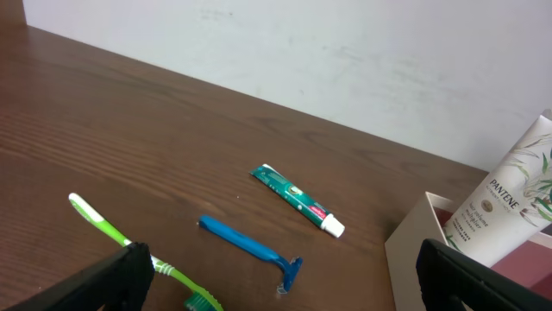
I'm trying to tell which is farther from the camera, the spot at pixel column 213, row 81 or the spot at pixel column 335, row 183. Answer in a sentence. Ranking the spot at pixel column 213, row 81 and the spot at pixel column 335, row 183 by depth, the farther comes out as the spot at pixel column 213, row 81.
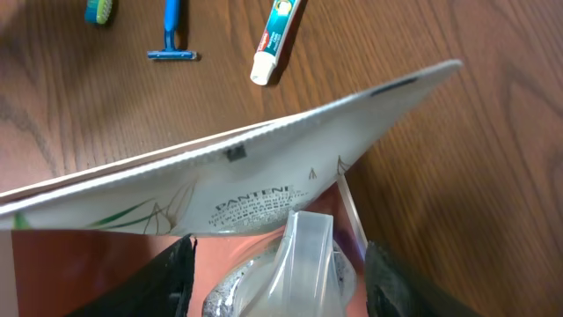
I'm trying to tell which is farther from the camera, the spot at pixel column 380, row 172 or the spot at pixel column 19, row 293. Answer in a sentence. Ranking the spot at pixel column 380, row 172 and the spot at pixel column 19, row 293 by depth, the farther comes out as the spot at pixel column 380, row 172.
